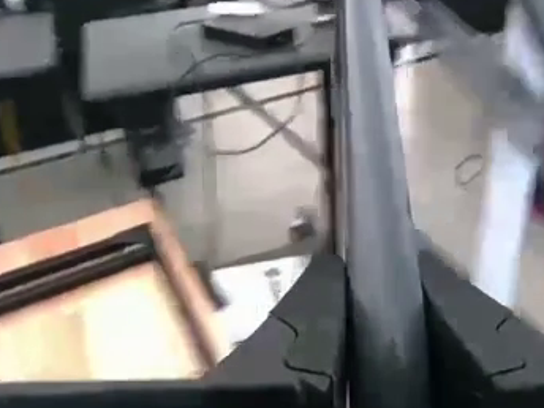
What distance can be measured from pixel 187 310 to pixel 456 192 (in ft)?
5.540

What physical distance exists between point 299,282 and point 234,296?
151.3 cm

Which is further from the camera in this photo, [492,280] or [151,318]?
[151,318]

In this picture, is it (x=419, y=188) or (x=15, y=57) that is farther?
(x=419, y=188)

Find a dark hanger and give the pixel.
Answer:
(369, 122)

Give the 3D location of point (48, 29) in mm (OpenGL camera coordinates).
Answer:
(-481, 380, -1144)

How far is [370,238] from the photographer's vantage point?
0.087m

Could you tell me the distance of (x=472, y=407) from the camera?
0.064 metres

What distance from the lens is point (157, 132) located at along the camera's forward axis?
92.74 inches

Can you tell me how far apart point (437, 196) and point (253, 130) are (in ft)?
3.668

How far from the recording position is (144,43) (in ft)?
3.265

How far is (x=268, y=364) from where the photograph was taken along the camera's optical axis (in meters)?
0.061

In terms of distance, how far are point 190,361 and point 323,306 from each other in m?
0.634

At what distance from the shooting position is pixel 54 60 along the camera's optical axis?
99.6 centimetres

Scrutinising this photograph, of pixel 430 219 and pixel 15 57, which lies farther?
pixel 430 219

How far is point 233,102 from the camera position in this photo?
3.129 meters

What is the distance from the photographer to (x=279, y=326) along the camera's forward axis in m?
0.070

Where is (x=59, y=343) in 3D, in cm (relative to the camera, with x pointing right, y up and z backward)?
(-28.4, -18.8, -72.5)
